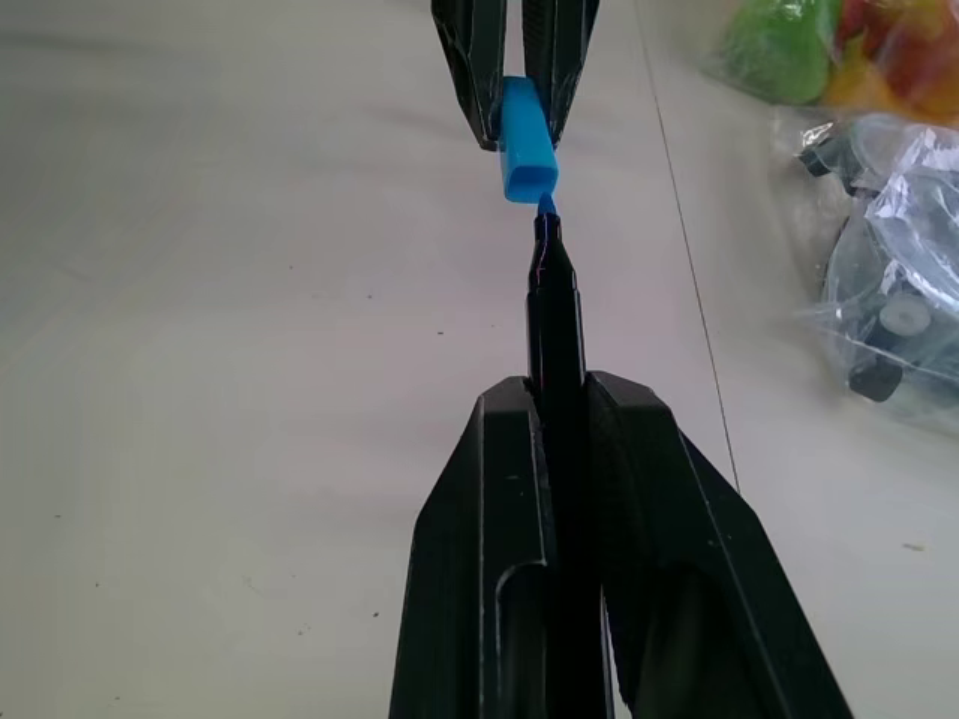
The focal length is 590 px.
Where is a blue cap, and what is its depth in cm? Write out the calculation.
Pixel: (528, 156)
Edge pixels: (501, 140), (550, 140)
Size in pixels = 550 - 501 = 49 px
Physical size ≈ 1.0 cm
Distance from the camera = focal length · physical size / size in pixels = 590 · 1.0 / 49 = 12.0 cm
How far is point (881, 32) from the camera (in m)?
0.398
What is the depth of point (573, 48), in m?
0.131
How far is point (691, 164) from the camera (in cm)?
39.3
